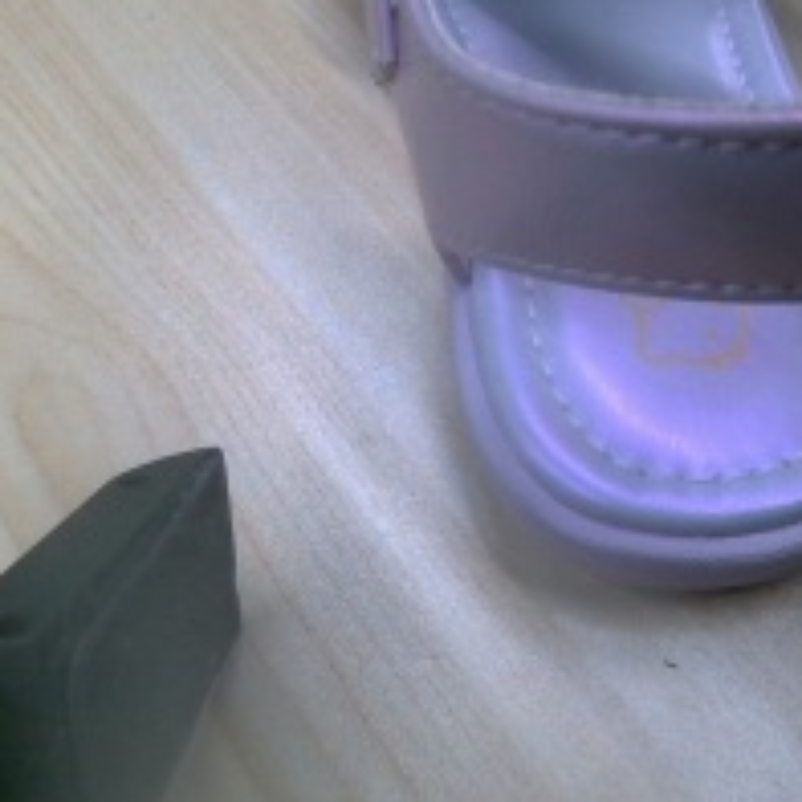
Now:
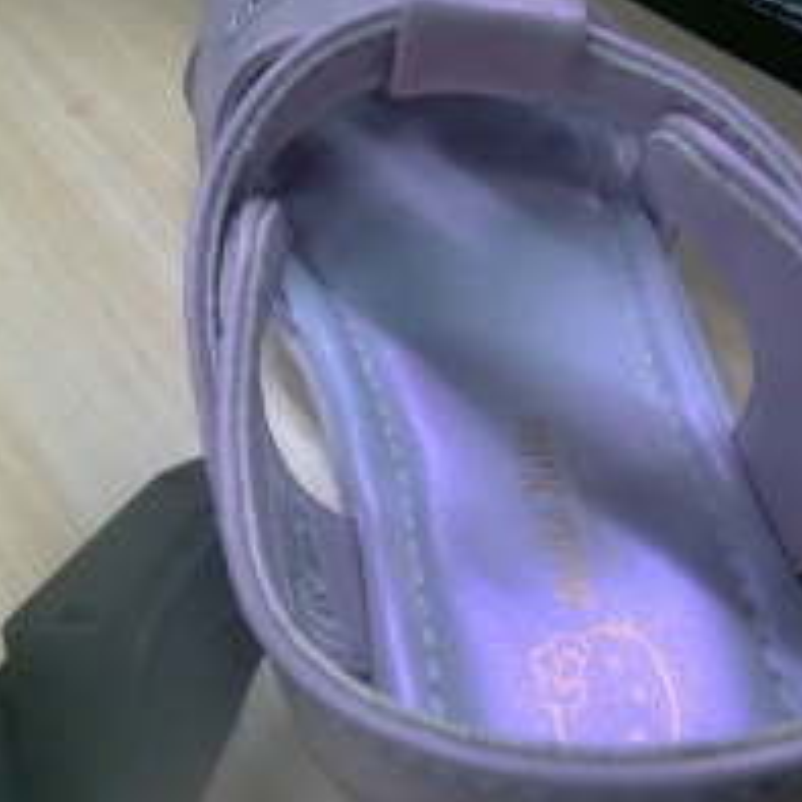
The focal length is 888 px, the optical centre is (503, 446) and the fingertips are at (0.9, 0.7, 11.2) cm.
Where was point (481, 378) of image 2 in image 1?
[579, 59]
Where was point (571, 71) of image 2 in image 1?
out of view
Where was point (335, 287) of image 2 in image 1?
out of view
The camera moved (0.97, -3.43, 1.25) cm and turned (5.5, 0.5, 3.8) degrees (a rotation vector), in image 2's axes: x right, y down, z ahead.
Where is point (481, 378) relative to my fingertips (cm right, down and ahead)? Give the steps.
Match in image 1: (579, 59)
Lens distortion: small
Without the rotation = (579, 59) rotated by (-5.5, -0.5, -3.8) degrees = (546, 153)
Shift in y = 153 − 378 = -225 px
Pixels from centre = 153 − 446 = -293 px
Depth = (focal length × move down − pixels from centre × move ahead) / shift = (888 × (-3.43) − (-293) × 1.25) / (-225) = (-3045.84 − (-366.25)) / (-225) = -2679.59 / (-225) = 11.9 cm
Right of the camera = (x − centre x) × depth / focal length = (481 − 503) × 11.9 / 888 = -0.3 cm
Down from the camera = (y − centre y) × depth / focal length = (378 − 446) × 11.9 / 888 = -0.9 cm
Offset = (right, down, depth) − fingertips = (-0.3, -0.9, 11.9) − (0.9, 0.7, 11.2) = (-1.2, -1.6, 0.7) cm
Would the fingertips close on that exact spot? maybe
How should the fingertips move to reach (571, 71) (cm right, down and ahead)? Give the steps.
Match in image 1: out of view, so can't triangulate
Depth by eye ≈ 8.8 cm
Right of the camera = (x − centre x) × depth / focal length = (571 − 503) × 8.8 / 888 = 0.7 cm
Down from the camera = (y − centre y) × depth / focal length = (71 − 446) × 8.8 / 888 = -3.7 cm
Offset = (right, down, depth) − fingertips = (0.7, -3.7, 8.8) − (0.9, 0.7, 11.2) = (-0.2, -4.4, -2.4) cm
Would the fingertips close on that exact spot? no
